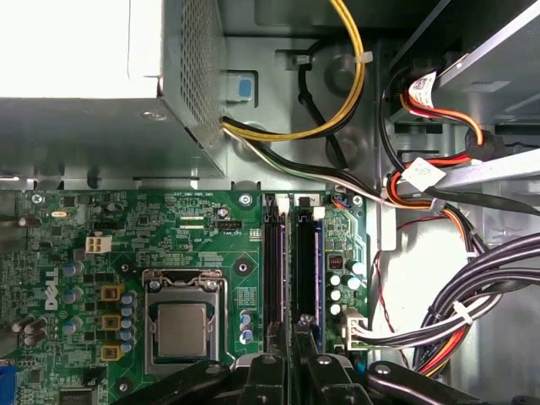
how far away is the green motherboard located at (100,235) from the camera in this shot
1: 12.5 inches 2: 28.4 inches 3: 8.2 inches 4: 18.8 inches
3
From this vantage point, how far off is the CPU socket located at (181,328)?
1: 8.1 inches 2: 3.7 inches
1
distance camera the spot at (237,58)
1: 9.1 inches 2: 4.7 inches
1
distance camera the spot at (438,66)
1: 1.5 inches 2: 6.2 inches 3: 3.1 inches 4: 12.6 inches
2
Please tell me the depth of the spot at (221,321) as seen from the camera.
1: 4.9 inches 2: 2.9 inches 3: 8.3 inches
3
